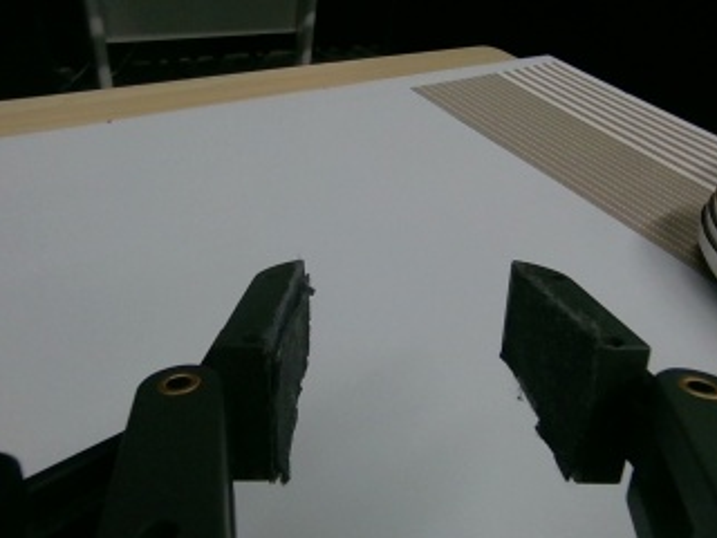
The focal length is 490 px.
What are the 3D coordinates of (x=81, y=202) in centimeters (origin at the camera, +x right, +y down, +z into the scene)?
(-16.7, -4.0, 29.5)

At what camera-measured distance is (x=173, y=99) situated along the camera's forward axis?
42.8cm

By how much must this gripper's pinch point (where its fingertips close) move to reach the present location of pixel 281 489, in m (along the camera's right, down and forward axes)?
(-0.042, 0.079, 0.078)

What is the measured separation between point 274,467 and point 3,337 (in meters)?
0.208

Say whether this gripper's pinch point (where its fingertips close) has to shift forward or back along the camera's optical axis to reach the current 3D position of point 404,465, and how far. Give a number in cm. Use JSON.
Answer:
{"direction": "forward", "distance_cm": 9.3}

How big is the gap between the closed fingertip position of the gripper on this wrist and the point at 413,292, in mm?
174

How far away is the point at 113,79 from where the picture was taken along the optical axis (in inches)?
66.87

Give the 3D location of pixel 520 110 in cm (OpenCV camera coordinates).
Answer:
(17.4, -16.9, 51.7)

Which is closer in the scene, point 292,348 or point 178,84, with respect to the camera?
point 292,348

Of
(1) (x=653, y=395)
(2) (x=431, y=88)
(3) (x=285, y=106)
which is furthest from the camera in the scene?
(2) (x=431, y=88)

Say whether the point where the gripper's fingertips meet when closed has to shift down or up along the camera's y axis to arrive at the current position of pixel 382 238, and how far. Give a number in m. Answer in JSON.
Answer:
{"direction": "up", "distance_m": 0.027}

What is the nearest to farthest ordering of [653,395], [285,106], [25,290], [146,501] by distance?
1. [146,501]
2. [653,395]
3. [25,290]
4. [285,106]

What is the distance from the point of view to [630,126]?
1.764ft

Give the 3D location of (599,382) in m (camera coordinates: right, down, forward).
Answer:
(0.037, 0.017, 0.073)

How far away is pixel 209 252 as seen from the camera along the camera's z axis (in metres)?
0.283

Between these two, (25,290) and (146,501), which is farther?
(25,290)

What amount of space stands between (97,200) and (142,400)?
0.278 m

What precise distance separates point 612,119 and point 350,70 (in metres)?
0.301

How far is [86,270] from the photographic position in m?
0.257

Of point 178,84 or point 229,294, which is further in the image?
point 178,84

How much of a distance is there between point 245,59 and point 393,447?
2147 mm

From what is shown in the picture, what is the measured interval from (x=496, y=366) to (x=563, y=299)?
0.591ft

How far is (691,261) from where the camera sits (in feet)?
1.177

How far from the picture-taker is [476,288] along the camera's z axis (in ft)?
0.980

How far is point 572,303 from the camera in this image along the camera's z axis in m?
0.084

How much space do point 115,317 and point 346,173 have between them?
19.6cm

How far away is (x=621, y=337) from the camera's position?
0.242 ft
